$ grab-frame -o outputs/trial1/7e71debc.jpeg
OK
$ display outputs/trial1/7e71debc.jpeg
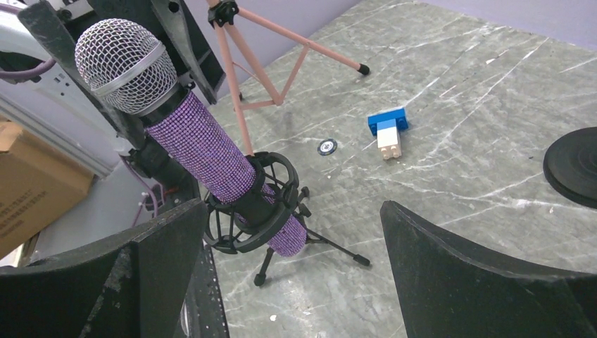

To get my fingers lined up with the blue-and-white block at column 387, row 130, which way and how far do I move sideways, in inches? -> It's 5.7 inches to the right.
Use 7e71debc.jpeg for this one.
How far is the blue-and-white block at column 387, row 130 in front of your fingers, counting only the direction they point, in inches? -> 11.6 inches or so.
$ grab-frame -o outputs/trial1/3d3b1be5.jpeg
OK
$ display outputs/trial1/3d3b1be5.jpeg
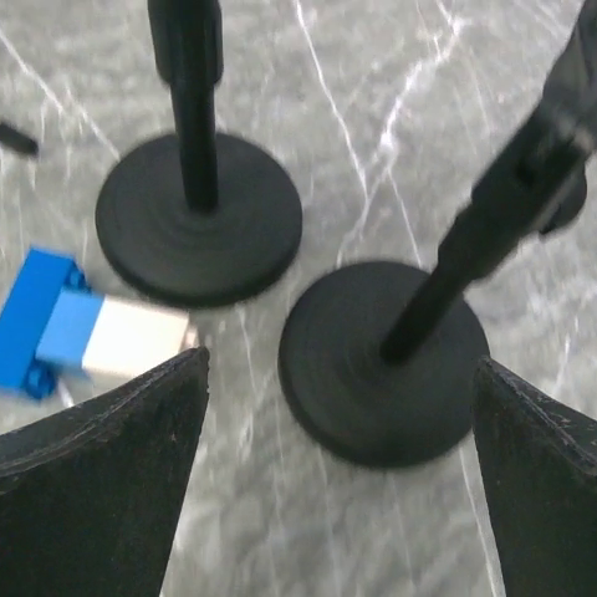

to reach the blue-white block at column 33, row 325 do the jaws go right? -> no
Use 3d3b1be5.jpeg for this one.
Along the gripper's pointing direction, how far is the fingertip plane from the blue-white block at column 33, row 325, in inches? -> 2.2 inches more.
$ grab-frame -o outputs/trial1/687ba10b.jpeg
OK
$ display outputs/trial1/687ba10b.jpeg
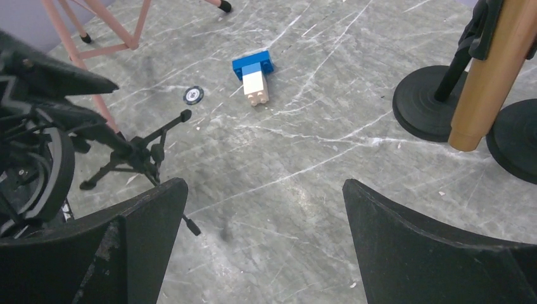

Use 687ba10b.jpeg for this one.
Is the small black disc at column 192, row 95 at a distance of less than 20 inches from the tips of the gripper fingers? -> yes
